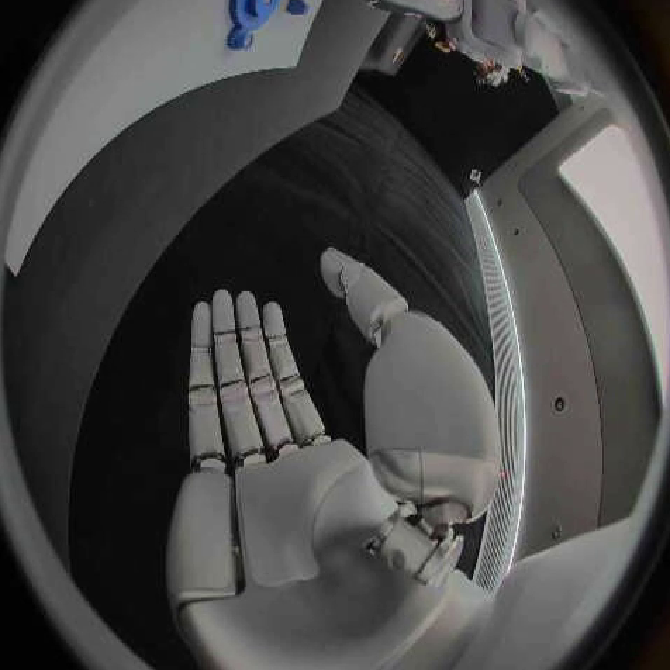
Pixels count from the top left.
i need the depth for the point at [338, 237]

Somewhere near 700 mm.

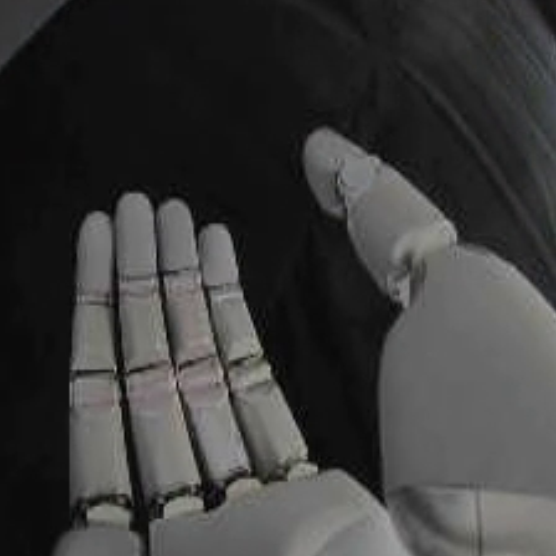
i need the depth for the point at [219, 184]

Somewhere near 527 mm.

